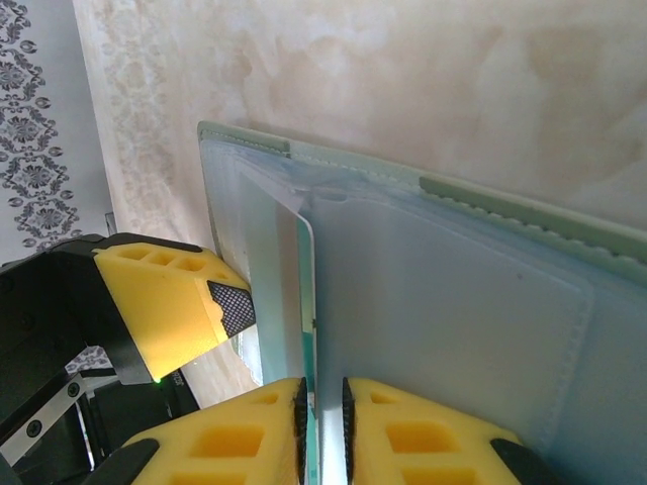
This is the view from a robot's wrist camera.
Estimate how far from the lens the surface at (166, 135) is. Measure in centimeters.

Roughly 21.2 cm.

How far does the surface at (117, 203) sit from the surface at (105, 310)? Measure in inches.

roughly 12.4 in

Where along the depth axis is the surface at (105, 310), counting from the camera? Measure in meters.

It's 0.154 m away.

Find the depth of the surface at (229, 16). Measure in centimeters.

Its depth is about 12.2 cm.

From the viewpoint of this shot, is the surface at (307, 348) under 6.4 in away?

yes

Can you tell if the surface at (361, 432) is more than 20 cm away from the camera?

no

